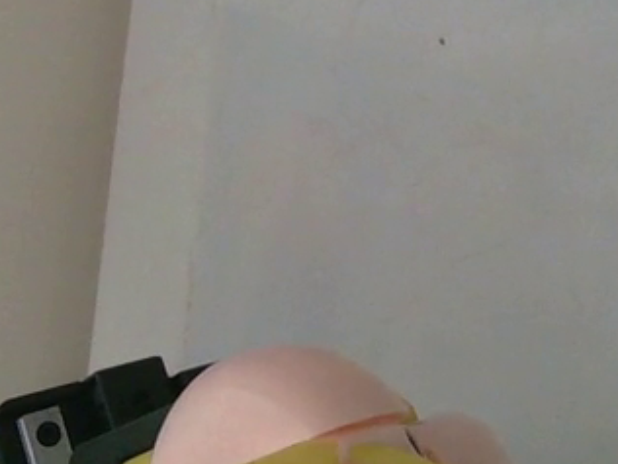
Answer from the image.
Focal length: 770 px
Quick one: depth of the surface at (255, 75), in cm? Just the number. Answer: 47.6
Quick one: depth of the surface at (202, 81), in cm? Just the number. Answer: 54.3
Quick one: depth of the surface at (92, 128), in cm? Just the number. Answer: 75.1
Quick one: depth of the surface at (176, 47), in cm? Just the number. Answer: 59.2
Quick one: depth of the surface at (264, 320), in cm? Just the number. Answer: 44.1
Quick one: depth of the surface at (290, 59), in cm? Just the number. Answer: 44.2
